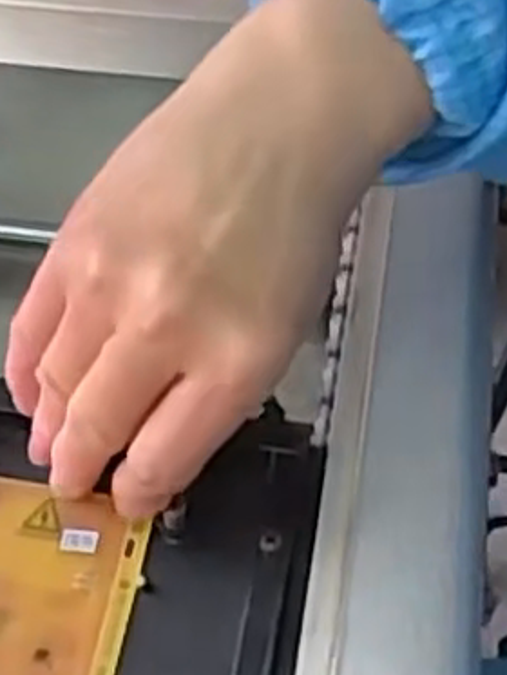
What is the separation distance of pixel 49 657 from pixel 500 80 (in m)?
0.20

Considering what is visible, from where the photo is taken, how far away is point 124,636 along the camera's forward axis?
0.34 m

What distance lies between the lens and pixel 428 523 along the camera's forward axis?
0.35 meters

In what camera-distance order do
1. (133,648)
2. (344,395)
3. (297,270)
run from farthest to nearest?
(344,395)
(133,648)
(297,270)

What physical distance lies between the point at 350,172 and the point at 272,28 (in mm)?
46

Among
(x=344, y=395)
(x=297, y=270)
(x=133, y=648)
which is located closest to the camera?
(x=297, y=270)

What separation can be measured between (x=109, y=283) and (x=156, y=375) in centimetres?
2.7

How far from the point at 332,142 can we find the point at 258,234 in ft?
0.12

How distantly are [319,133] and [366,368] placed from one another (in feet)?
0.32

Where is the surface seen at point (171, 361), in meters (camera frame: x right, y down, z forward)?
(-0.021, 0.006, 0.296)

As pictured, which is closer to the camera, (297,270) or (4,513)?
(297,270)

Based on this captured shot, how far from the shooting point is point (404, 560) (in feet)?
1.12

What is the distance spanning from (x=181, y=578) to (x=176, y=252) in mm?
107

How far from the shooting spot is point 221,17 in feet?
3.08

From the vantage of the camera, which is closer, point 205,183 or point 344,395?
point 205,183

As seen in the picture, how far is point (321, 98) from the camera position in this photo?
1.010ft

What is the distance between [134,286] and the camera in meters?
0.29

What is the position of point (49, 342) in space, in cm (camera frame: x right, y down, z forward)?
(-5.6, 0.1, 32.3)

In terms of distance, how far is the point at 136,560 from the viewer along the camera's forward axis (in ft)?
1.16

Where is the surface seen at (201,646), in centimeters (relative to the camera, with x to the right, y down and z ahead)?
(-1.4, 8.4, 33.7)

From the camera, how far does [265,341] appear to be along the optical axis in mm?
286

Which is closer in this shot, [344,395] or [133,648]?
[133,648]

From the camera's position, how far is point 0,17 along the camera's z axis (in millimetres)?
973
